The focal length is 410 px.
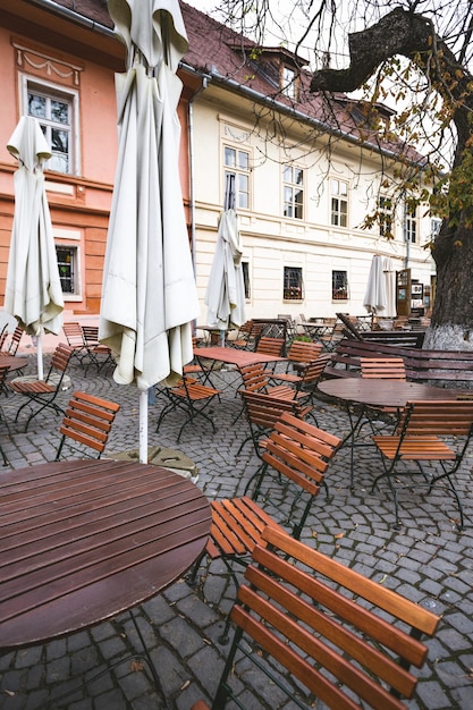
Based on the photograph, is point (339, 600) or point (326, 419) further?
point (326, 419)

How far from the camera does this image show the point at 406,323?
14.8 metres

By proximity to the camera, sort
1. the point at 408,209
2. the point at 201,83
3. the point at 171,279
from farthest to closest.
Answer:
the point at 201,83, the point at 408,209, the point at 171,279

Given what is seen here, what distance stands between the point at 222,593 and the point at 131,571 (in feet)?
3.61

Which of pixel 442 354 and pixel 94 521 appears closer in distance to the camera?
pixel 94 521

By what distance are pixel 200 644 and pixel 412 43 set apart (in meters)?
7.73

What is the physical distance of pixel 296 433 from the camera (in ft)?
7.88

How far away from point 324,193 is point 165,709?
17.3 metres

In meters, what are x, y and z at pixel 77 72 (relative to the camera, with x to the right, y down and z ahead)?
(-4.01, -7.15, 10.44)

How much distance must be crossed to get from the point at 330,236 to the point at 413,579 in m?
16.2

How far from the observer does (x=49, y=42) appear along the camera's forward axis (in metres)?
9.94

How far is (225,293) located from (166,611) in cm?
648

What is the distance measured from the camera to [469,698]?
67.0 inches

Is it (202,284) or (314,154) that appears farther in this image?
(314,154)

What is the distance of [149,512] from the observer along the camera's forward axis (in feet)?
5.73

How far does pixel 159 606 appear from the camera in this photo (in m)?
2.17

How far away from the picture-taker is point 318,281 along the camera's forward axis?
16781mm

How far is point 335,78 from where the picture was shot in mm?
6215

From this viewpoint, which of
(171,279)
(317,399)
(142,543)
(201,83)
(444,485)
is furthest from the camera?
(201,83)

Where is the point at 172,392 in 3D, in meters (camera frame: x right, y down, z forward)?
(-0.78, 0.47, 5.07)

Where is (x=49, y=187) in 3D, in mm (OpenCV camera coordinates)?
(-4559, -4076, 10070)

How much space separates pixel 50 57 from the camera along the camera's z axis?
998cm

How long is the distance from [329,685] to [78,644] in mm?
1429
